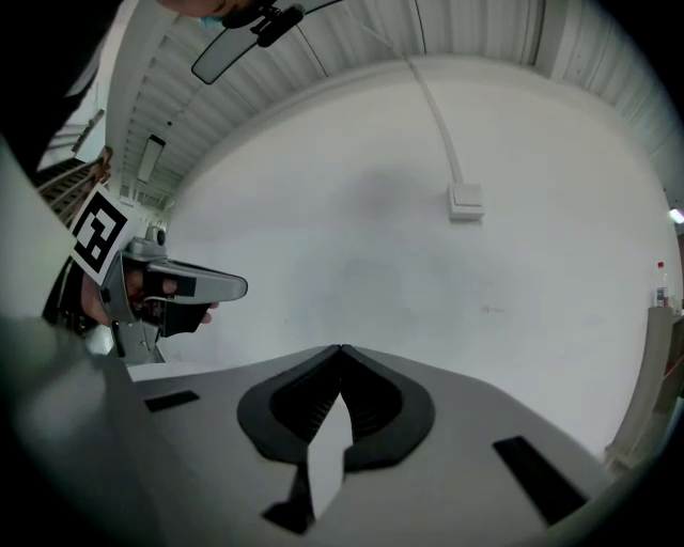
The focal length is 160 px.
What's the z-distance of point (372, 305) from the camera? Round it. It's roughly 42 centimetres from the lens.
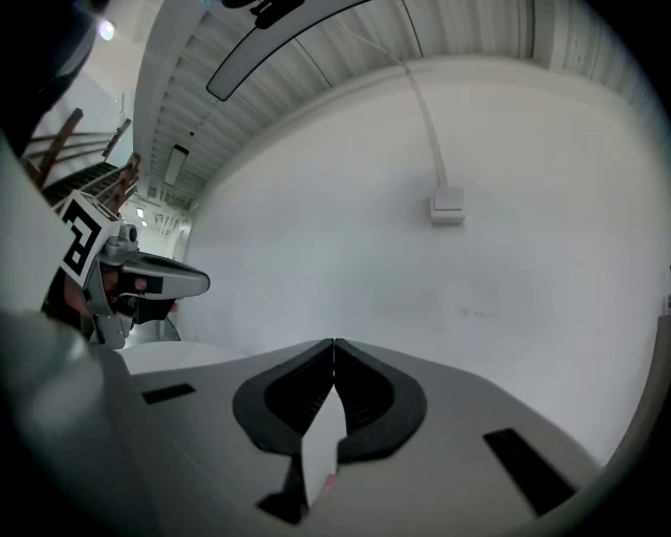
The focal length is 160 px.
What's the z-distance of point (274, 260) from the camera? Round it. It's roughly 68 centimetres from the lens.
